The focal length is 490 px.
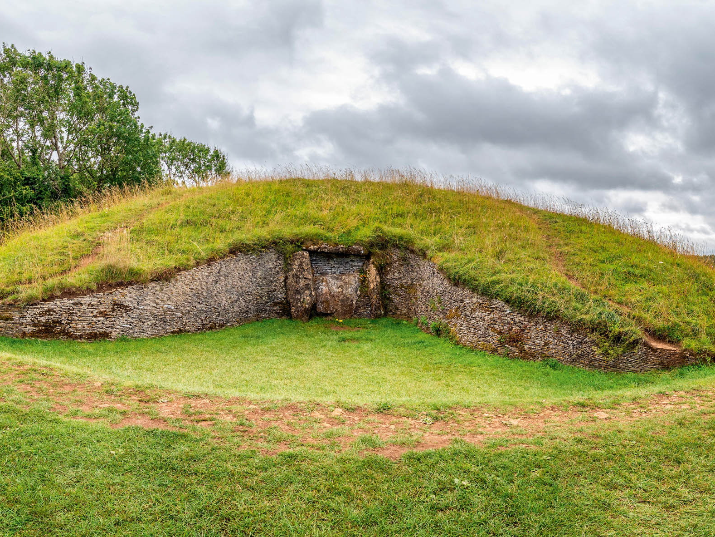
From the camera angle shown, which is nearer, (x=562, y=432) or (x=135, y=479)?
(x=135, y=479)

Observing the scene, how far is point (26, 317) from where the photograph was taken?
41.3ft

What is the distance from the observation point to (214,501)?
503cm

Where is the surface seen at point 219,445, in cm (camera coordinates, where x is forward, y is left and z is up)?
(601, 170, -218)

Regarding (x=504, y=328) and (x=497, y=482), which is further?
(x=504, y=328)

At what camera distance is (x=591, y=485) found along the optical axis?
5.50 metres

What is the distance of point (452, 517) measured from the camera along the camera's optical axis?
4953mm

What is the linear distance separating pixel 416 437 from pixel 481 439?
2.84ft

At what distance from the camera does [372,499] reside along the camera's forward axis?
514 centimetres

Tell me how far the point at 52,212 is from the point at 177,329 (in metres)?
13.3

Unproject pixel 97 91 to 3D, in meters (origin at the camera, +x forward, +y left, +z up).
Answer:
(26.44, 14.10, 9.56)

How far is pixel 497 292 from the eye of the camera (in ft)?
42.3

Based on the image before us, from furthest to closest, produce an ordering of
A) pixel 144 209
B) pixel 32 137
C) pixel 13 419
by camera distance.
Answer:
pixel 32 137 → pixel 144 209 → pixel 13 419

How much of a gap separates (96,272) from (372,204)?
9.96 m

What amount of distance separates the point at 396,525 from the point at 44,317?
38.2ft

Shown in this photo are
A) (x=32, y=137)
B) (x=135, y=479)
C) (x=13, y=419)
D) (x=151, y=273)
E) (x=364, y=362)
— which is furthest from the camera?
(x=32, y=137)

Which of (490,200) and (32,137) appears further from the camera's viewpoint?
(32,137)

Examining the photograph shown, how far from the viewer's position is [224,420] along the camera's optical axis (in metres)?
6.88

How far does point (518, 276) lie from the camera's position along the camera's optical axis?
13150 millimetres

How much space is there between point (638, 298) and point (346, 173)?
43.1 ft

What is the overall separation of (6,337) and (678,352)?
16.3 meters

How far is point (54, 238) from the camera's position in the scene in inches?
612

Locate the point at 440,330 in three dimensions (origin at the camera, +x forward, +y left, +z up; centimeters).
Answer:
(1412, -244, -180)
